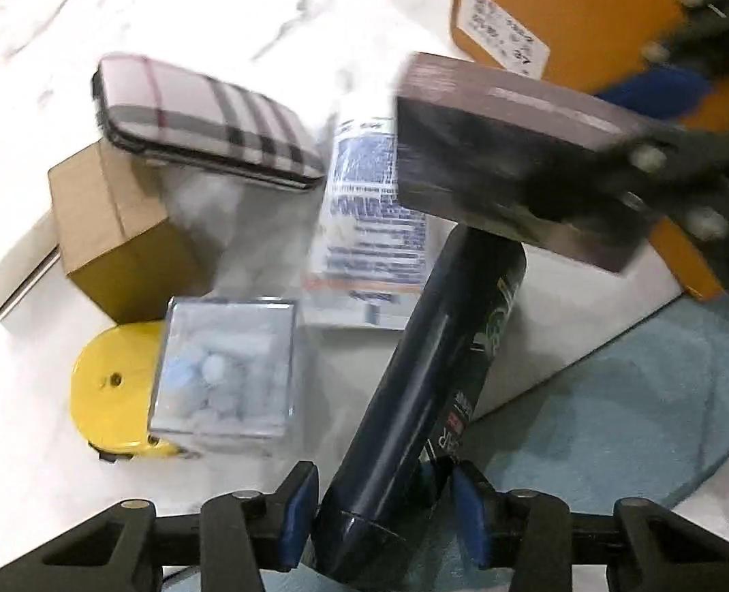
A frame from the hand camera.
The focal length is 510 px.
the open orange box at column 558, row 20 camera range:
7.8 in
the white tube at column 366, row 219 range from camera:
8.2 in
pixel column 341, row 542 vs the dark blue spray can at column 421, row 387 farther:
the dark blue spray can at column 421, row 387
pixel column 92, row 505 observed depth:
6.9 in
